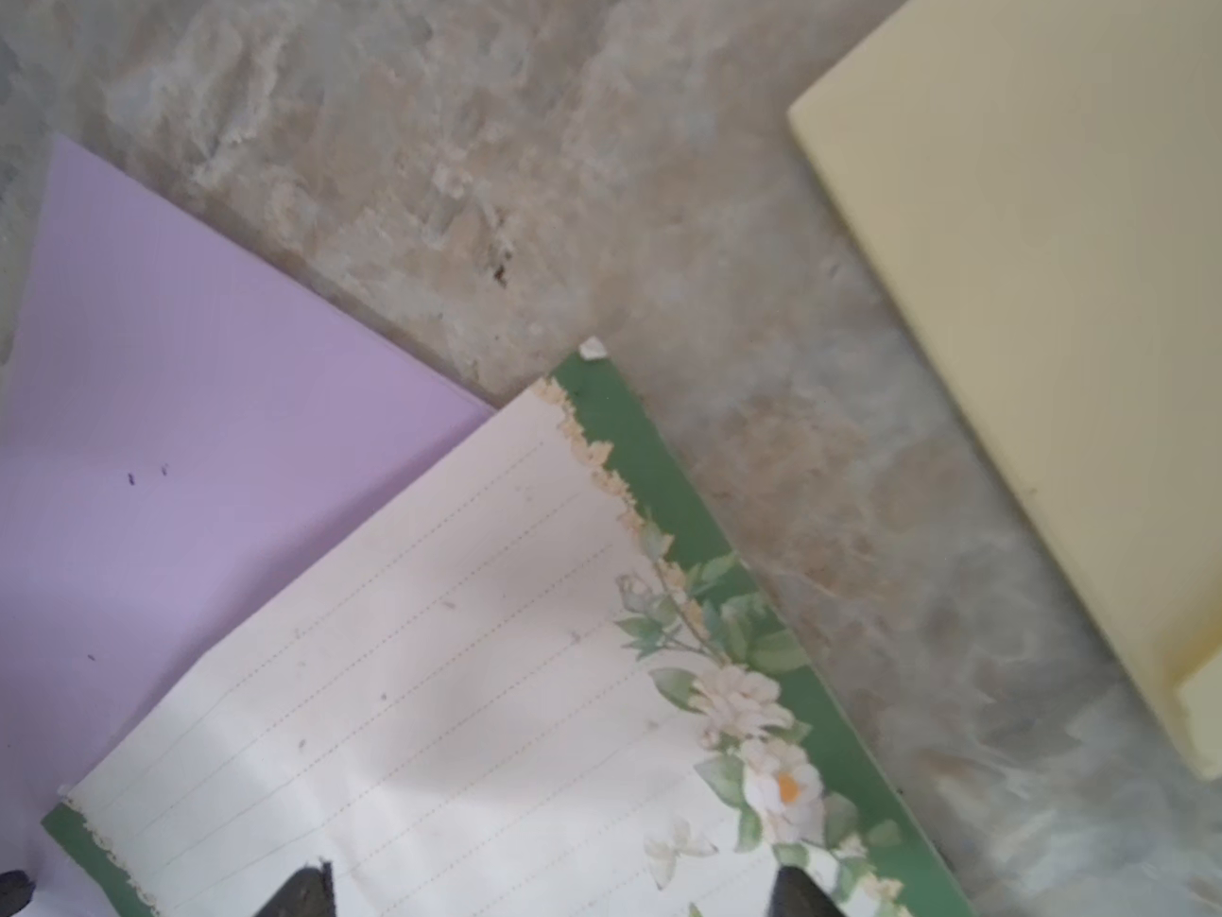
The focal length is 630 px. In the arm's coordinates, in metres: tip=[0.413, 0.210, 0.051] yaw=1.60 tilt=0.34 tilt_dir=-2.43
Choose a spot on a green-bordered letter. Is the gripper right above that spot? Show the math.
Green-bordered letter: at (445, 699)
Where the gripper would land: (553, 822)
Offset right in the picture ≈ -0.019 m
Offset up in the picture ≈ 0.020 m
Picture right, in the arm's axes = (cos(yaw), sin(yaw)) = (cos(1.60), sin(1.60)) = (-0.029, 1.000)
Picture up, in the arm's axes = (-sin(yaw), cos(yaw)) = (-1.000, -0.029)
Move = offset right × picture right + offset up × picture up = -0.019 × (-0.029, 1.000) + 0.020 × (-1.000, -0.029) = (-0.019, -0.020) m
New position = tip + move = (0.413, 0.210) + (-0.019, -0.020) = (0.394, 0.190) m
Length of the move = √((-0.019)² + (-0.020)²) = 0.028 m
Lined up (within 0.02 m)? 0.028 ≥ 0.02, so no
